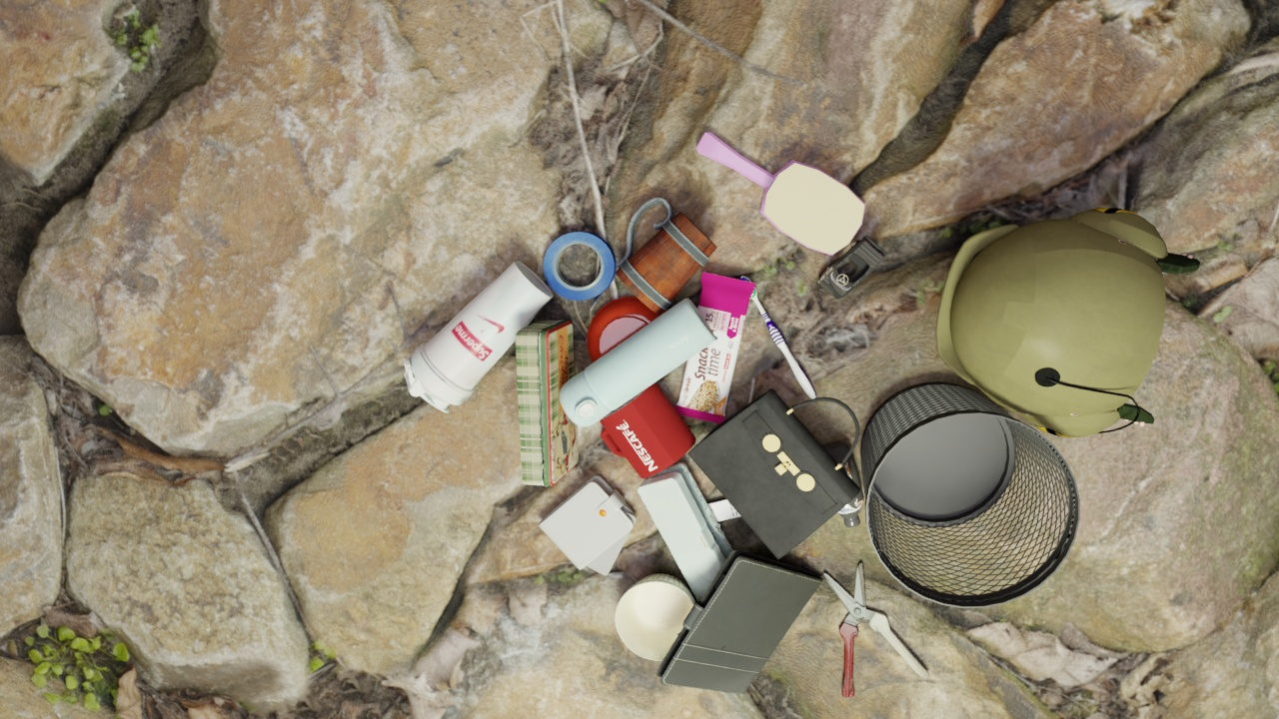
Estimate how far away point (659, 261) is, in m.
1.119
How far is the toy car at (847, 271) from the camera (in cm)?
113.1
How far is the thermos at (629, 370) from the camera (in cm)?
115.0
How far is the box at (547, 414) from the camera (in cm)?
119.4
